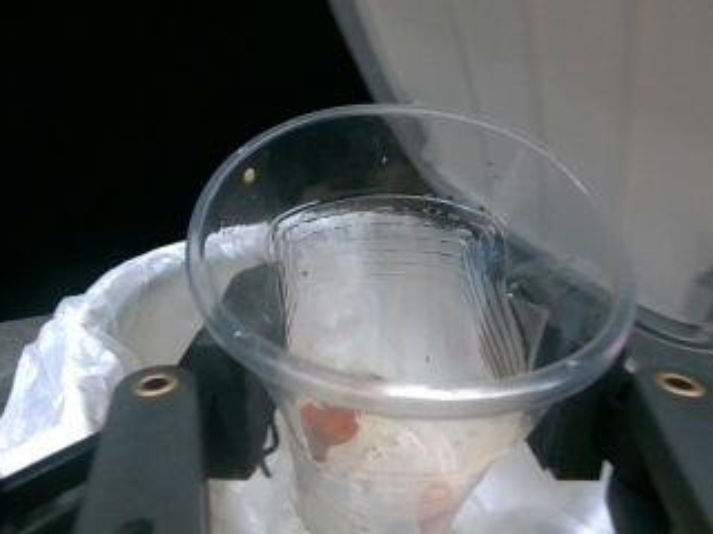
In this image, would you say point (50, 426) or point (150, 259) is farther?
point (150, 259)

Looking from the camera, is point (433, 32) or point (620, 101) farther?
point (433, 32)

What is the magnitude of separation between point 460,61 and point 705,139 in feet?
0.326

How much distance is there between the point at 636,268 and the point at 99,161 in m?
0.986

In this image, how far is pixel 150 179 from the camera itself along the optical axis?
100.1cm

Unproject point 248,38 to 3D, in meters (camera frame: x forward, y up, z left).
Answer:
(0.897, 0.428, 0.203)

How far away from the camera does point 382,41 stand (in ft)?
0.777

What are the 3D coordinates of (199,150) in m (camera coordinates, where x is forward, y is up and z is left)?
(1.005, 0.246, 0.330)

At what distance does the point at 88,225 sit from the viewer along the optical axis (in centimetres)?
100.8

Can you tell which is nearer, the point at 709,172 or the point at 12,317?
the point at 709,172

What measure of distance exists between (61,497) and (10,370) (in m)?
1.301

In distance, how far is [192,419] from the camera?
6.2 cm

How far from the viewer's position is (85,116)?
868 mm

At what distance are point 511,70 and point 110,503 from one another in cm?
17.9

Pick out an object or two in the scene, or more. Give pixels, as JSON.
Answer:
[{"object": "clear plastic cup", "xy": [406, 290]}]

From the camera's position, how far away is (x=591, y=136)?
16.5 cm

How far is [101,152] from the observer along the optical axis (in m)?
0.924

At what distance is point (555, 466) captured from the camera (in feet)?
0.262
